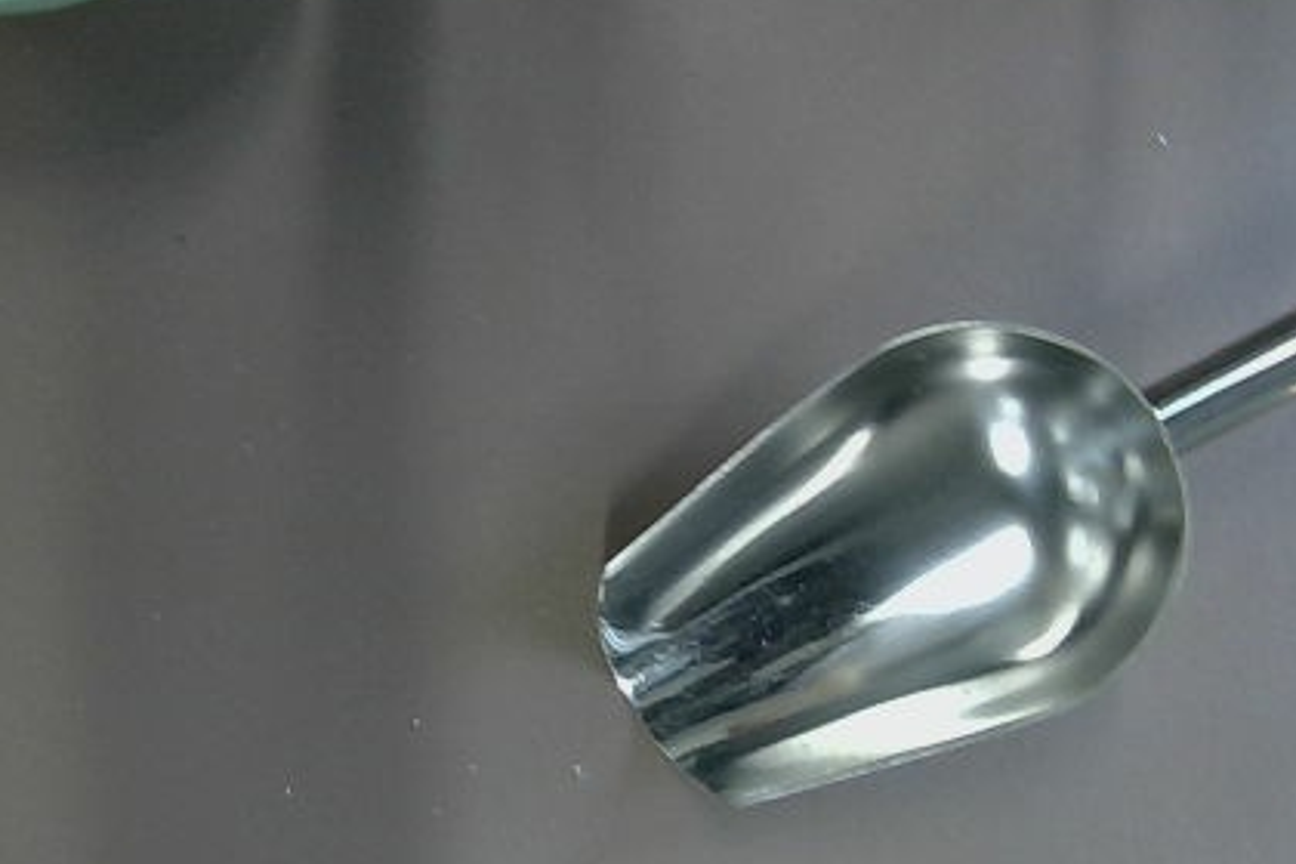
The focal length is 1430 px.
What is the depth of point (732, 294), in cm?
37.3
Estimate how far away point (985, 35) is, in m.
0.37
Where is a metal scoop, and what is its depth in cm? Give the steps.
Pixel: (924, 563)
Opposite edges: (989, 324), (1169, 594)
Apparent span = √((1169 − 989)² + (594 − 324)²) = 324 px
True span ≈ 7.8 cm
Depth = focal length × true span / apparent span = 1430 × 7.8 / 324 = 34.4 cm
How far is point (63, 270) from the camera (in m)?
0.36
